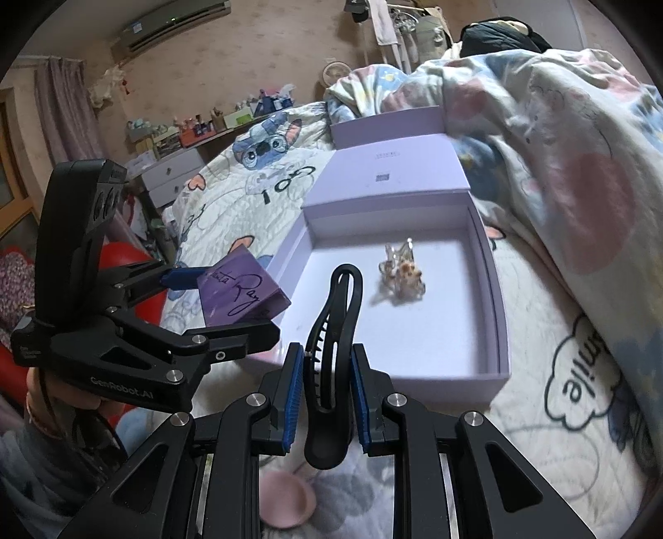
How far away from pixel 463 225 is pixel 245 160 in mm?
690

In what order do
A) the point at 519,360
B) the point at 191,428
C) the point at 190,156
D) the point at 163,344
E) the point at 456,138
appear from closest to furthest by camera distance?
1. the point at 191,428
2. the point at 163,344
3. the point at 519,360
4. the point at 456,138
5. the point at 190,156

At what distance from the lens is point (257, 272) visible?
0.515ft

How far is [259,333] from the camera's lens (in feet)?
0.436

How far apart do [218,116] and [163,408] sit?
6.210ft

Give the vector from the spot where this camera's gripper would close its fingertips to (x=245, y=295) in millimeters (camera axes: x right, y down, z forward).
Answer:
(-49, -30, 14)

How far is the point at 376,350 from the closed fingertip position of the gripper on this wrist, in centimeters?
10.8

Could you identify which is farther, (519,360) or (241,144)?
(241,144)

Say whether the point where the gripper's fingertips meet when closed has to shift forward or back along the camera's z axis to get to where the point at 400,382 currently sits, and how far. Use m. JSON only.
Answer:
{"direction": "forward", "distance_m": 0.019}

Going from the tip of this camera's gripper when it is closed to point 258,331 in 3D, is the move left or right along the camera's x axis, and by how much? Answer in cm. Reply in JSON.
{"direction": "left", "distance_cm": 3.8}

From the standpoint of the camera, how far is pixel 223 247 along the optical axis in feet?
1.486

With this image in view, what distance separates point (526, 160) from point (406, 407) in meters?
0.331

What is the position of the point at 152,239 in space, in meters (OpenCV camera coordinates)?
(-1.174, -0.293, 1.410)

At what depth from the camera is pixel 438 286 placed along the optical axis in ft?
0.807

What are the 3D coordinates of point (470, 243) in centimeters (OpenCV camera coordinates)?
(17.0, -4.8, 26.5)

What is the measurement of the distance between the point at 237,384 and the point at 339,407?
183 mm

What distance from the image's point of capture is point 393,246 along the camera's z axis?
30.9 cm

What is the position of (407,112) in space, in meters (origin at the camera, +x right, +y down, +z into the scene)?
(0.151, -0.321, 0.385)

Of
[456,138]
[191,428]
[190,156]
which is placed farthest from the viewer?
[190,156]

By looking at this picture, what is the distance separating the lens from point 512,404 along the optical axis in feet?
0.486

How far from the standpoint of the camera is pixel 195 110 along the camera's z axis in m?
1.364

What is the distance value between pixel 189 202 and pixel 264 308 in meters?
0.655

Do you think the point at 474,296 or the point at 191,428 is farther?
the point at 474,296

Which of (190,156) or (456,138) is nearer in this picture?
(456,138)

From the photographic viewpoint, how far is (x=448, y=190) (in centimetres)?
26.0

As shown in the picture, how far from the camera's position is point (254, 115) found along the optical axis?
1313 mm

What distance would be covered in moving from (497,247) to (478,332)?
0.425 ft
